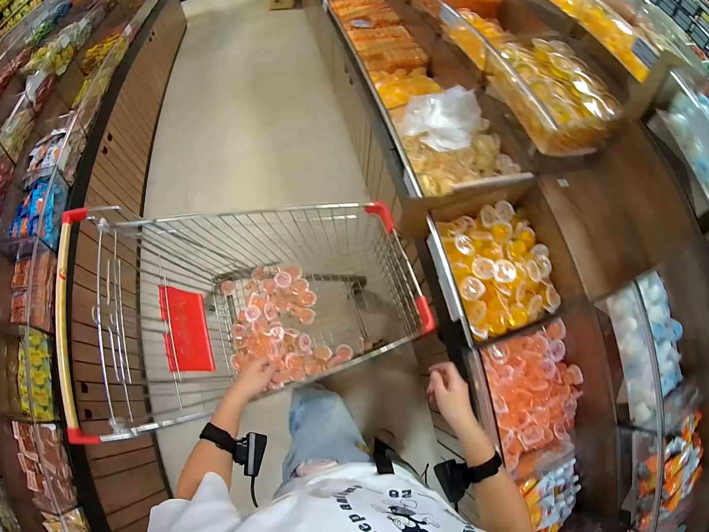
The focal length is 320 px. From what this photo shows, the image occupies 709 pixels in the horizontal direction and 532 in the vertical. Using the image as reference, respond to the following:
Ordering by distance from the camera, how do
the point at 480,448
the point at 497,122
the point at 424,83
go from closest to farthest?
the point at 480,448, the point at 497,122, the point at 424,83

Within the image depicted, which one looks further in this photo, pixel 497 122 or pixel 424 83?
pixel 424 83

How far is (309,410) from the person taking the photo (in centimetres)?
84.4

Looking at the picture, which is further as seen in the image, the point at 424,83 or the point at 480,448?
the point at 424,83

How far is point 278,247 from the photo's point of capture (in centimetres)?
90.2

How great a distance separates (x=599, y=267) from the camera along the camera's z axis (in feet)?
1.84

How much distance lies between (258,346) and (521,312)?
0.72 m

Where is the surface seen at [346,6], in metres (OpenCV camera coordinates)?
(-0.023, -1.148, 1.044)

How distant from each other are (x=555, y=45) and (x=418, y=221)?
0.62 meters

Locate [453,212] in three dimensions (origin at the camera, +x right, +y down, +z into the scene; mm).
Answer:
(244, -130, 740)

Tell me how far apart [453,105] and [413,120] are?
0.12 meters

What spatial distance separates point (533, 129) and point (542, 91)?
93 mm

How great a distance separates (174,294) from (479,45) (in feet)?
3.37

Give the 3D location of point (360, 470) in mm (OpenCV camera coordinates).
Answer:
(13, 314, 408)

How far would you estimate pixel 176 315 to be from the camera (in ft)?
2.27

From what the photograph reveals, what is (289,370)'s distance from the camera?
86.0cm

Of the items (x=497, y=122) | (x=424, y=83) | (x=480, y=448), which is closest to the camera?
(x=480, y=448)

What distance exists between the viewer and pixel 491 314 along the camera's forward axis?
0.63 m

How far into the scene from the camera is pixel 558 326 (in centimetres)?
64.9

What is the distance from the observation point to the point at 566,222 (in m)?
0.60

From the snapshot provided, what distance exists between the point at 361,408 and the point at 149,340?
1076mm

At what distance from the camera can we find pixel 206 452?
34.4 cm
